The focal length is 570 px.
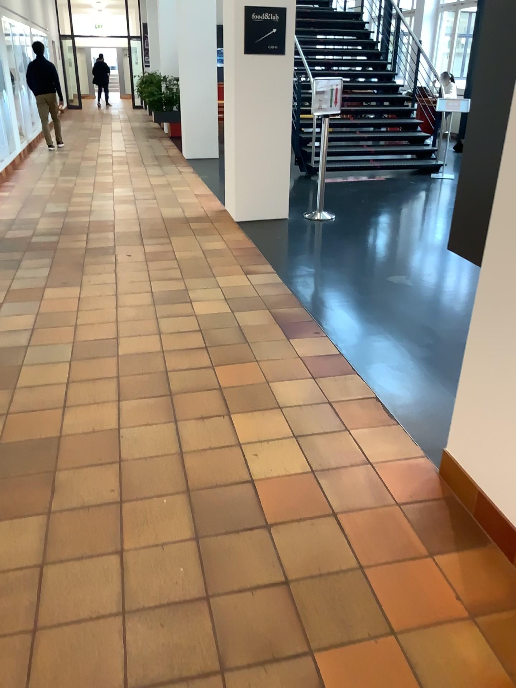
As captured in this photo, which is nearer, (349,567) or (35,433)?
(349,567)

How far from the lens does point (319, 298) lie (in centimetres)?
403

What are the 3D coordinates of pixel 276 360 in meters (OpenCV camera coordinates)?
(0.11, 0.13, 3.18)

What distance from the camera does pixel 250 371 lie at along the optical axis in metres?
3.06

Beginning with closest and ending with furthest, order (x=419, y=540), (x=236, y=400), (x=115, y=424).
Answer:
(x=419, y=540) → (x=115, y=424) → (x=236, y=400)

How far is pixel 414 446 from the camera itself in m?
2.47

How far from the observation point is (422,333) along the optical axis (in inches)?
139

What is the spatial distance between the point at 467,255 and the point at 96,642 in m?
1.68

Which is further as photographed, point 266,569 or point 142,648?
point 266,569

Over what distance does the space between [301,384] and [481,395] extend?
110 cm

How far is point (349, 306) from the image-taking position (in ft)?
12.8

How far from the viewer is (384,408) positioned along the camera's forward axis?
109 inches

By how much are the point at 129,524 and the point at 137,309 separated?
6.61 ft

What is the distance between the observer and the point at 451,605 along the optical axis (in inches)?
67.9

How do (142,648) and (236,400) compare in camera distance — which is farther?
(236,400)

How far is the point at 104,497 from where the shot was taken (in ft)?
7.05

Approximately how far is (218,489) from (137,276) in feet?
8.36

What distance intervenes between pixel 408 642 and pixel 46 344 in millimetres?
2532

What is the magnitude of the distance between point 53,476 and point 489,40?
7.10 ft

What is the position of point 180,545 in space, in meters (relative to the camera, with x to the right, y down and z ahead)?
(-0.26, 0.71, 1.93)

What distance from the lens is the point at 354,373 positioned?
3.07m

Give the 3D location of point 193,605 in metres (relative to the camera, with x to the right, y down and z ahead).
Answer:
(-0.19, 0.81, 1.72)

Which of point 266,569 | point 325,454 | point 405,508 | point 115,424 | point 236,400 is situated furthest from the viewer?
point 236,400
